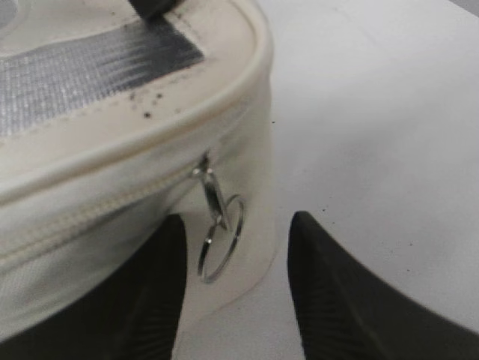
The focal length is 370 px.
required lateral move for the bag at (135,119) = left
